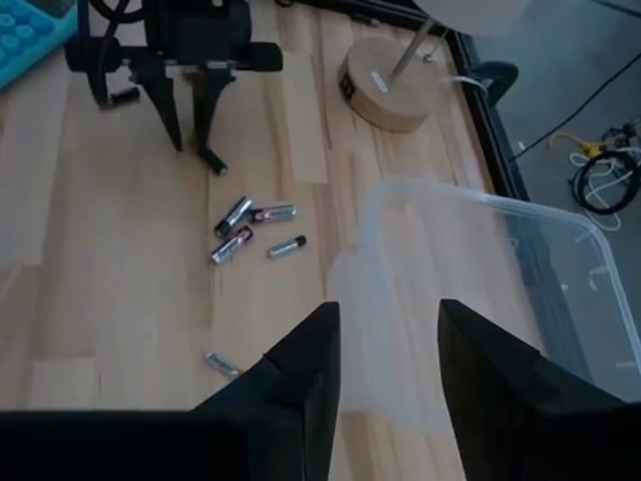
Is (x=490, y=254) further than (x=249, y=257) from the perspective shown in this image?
Yes

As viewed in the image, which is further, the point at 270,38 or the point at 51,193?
the point at 270,38

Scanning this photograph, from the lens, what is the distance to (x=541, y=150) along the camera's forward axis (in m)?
2.12

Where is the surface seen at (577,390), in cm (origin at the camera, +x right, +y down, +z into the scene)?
(3.7, 2.2, 6.0)

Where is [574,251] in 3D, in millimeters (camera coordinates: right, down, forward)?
(254, 11, 423)

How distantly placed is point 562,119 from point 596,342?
2316 millimetres

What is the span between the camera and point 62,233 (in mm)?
389

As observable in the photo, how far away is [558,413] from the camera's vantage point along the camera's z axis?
0.05m

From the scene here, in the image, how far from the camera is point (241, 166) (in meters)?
0.48

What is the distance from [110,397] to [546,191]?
2079 mm

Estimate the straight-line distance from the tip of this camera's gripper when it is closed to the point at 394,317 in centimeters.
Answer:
36.5

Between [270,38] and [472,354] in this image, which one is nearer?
[472,354]

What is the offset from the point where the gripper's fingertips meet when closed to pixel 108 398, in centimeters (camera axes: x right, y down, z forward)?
(-18.2, 10.5, 23.9)

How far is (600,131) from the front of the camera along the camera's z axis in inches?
93.58

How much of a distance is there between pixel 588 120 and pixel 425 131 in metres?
2.31

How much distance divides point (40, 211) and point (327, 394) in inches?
15.71

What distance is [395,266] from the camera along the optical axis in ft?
1.61

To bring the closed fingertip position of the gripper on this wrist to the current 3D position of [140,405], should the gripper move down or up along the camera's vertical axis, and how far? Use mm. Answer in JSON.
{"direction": "down", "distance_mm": 113}

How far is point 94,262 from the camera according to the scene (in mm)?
387

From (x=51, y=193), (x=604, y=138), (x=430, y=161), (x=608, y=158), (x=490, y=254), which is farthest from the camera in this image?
(x=604, y=138)

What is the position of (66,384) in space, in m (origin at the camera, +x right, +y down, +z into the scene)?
(-0.197, 0.111, 0.343)

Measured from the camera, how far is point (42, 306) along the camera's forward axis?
36.0 centimetres

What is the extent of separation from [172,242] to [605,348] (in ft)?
1.35

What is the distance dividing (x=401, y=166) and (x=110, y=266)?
0.35 metres

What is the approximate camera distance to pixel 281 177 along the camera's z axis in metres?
0.49

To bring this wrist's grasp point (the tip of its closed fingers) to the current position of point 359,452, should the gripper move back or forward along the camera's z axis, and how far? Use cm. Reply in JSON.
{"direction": "forward", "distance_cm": 28.3}

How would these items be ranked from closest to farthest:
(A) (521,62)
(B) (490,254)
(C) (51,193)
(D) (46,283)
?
(D) (46,283), (C) (51,193), (B) (490,254), (A) (521,62)
